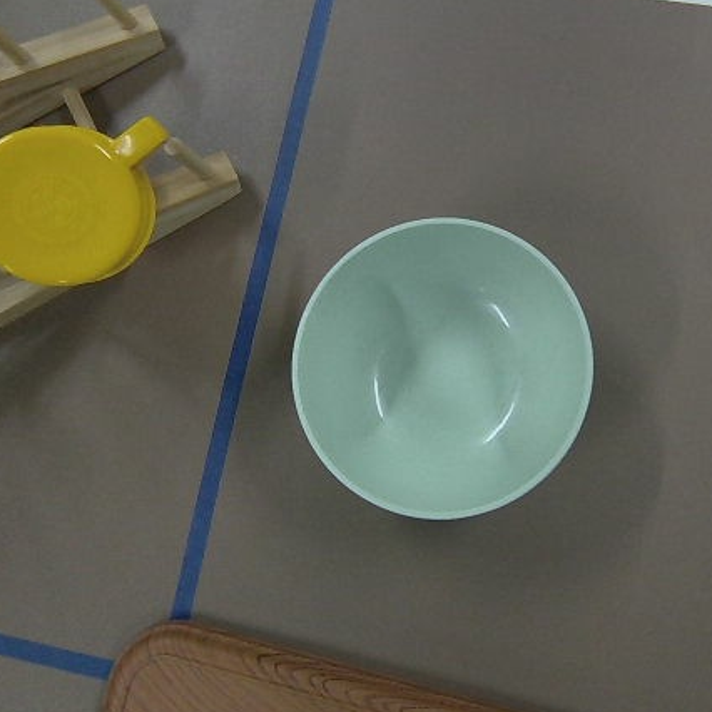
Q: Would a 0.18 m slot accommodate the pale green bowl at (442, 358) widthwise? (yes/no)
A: Yes.
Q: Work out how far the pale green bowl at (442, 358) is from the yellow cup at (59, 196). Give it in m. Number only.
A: 0.185
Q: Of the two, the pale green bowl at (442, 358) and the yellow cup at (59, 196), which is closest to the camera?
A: yellow cup
